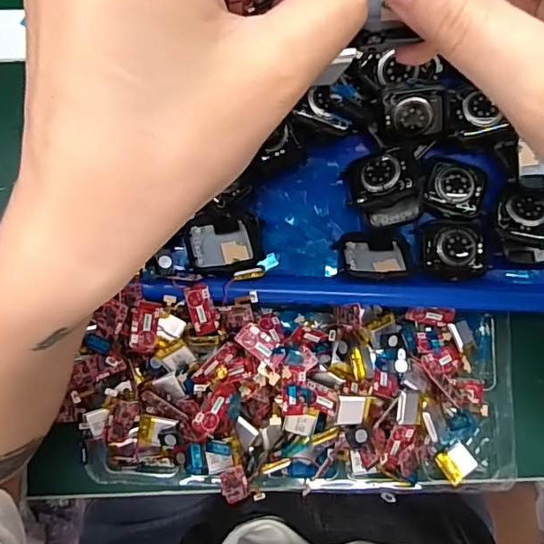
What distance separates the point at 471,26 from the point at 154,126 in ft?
0.296

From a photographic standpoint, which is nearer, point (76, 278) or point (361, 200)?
point (76, 278)

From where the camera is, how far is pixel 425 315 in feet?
1.044

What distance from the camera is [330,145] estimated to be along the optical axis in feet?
1.101

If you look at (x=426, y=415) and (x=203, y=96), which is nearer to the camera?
(x=203, y=96)

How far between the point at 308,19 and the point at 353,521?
386mm

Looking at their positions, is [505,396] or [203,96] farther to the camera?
[505,396]

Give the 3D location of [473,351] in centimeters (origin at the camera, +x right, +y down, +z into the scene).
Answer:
(13.1, 5.2, 32.7)

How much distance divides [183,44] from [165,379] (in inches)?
8.34

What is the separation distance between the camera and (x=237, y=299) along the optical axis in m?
0.289

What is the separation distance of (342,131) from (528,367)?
20.1 centimetres

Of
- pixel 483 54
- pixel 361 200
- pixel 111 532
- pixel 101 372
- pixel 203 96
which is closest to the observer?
pixel 203 96

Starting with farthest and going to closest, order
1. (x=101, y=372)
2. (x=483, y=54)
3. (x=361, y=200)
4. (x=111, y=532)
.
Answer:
(x=111, y=532), (x=361, y=200), (x=101, y=372), (x=483, y=54)

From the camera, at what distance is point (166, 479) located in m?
0.300

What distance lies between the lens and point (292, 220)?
0.325 m

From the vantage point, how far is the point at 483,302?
0.314 m

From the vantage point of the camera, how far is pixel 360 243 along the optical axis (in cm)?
32.3

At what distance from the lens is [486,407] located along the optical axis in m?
0.316

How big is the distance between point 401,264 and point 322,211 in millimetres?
61

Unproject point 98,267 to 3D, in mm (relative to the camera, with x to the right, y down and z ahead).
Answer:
(-46, -1, 132)

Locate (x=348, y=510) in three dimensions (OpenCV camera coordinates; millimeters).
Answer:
(62, 194, 403)

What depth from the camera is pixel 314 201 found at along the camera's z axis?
330 mm

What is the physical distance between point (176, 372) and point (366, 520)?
227mm
